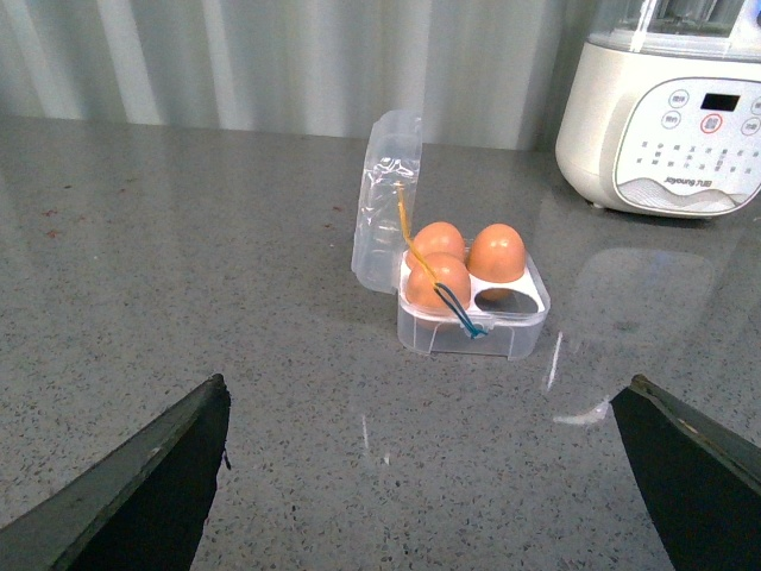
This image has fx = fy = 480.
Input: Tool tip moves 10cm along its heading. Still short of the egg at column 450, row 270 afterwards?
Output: Yes.
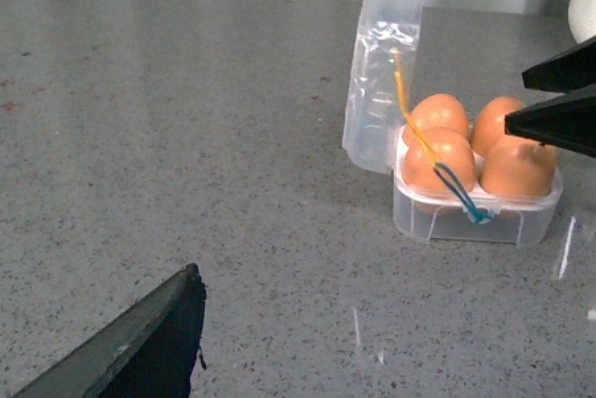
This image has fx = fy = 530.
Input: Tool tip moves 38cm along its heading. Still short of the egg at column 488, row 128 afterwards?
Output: No.
